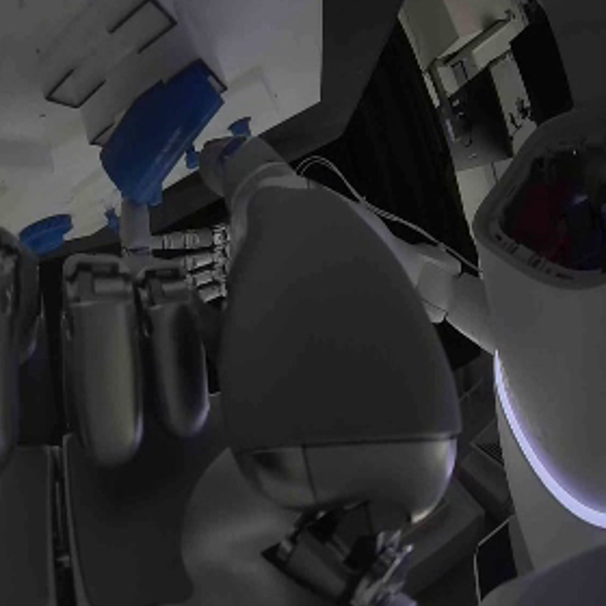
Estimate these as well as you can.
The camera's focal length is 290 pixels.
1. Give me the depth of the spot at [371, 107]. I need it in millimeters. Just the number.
1187
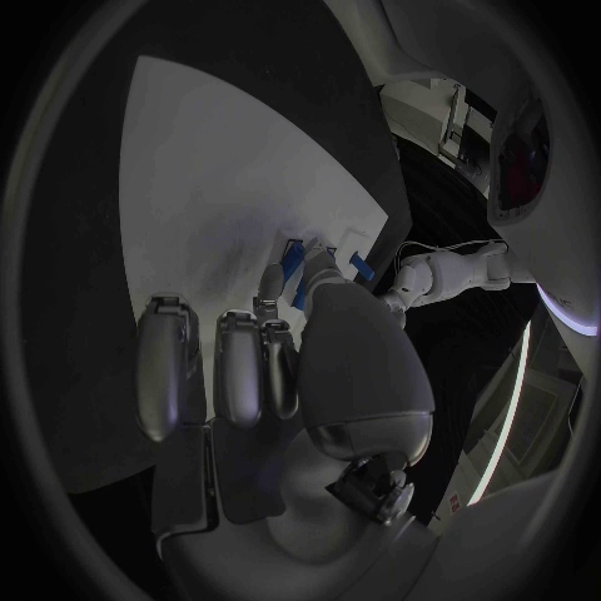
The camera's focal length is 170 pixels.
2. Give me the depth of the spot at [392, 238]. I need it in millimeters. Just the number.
441
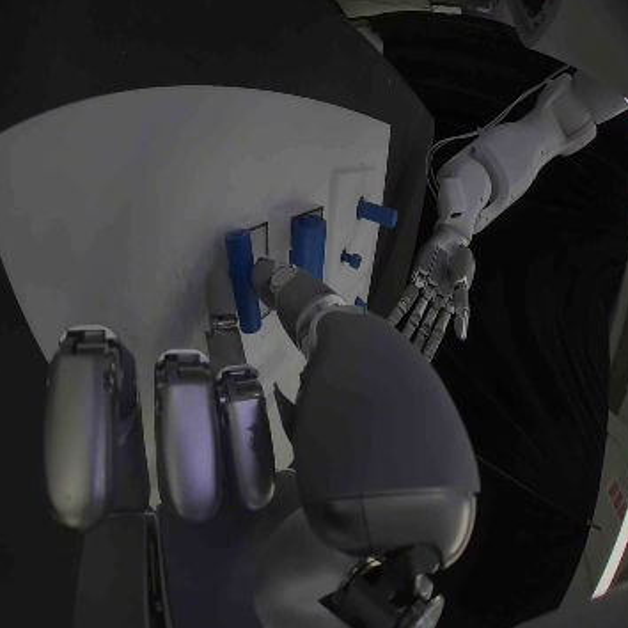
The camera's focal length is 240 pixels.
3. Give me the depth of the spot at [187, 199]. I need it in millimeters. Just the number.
109
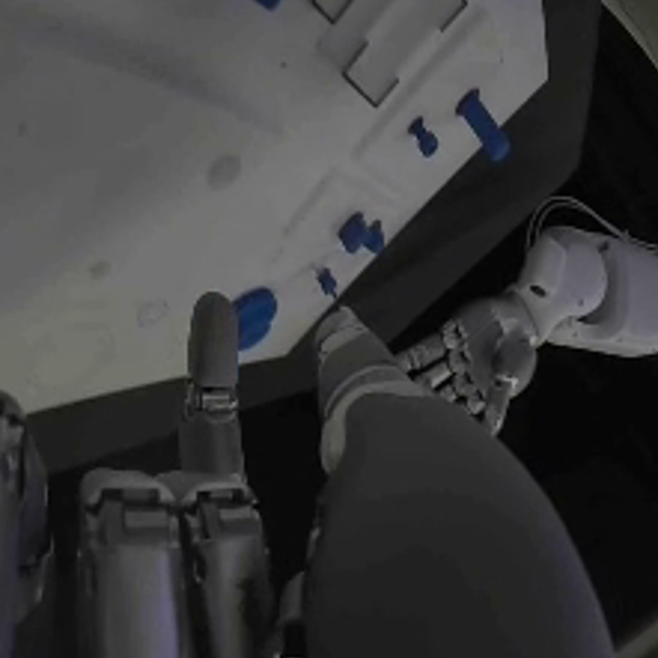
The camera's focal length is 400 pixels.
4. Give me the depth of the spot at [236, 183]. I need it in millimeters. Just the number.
216
